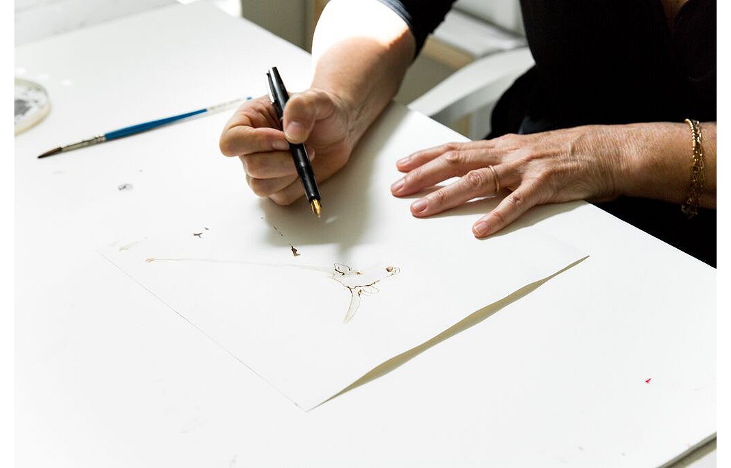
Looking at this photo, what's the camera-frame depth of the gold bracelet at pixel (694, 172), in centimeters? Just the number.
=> 90.9
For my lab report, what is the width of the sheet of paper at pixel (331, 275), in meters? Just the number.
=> 0.176
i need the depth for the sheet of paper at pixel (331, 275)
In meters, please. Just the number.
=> 0.808
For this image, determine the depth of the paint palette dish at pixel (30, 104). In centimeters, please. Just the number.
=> 96.8
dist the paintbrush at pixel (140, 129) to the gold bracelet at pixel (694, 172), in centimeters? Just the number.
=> 44.4
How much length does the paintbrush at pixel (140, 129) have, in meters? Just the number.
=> 0.178
